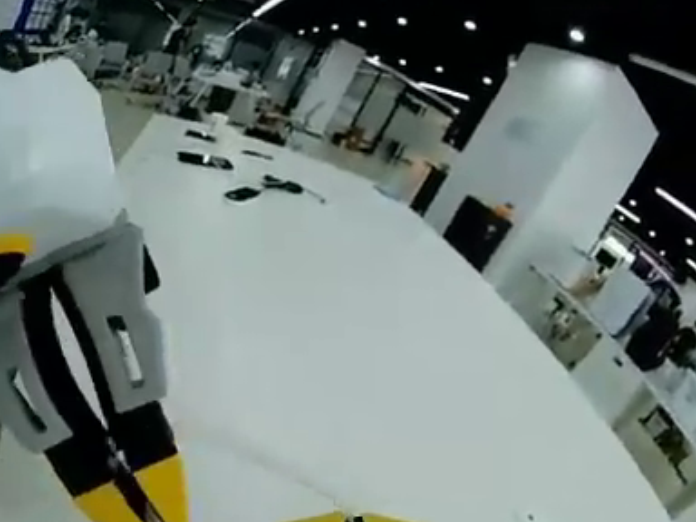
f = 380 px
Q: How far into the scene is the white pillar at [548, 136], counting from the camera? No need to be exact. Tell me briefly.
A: In camera coordinates, the white pillar at [548, 136] has a depth of 2.4 m.
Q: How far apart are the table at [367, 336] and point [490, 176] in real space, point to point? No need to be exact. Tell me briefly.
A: The estimated distance from point [490, 176] to the table at [367, 336] is 2.5 m.
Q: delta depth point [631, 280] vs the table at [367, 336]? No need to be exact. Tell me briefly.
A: In this image, point [631, 280] is behind the table at [367, 336] by roughly 1.3 m.
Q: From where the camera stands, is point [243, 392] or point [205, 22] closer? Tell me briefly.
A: In the comparison between point [243, 392] and point [205, 22], the closer to the camera is point [243, 392].
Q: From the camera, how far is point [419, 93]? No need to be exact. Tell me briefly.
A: The distance from the camera to point [419, 93] is 5.8 m.
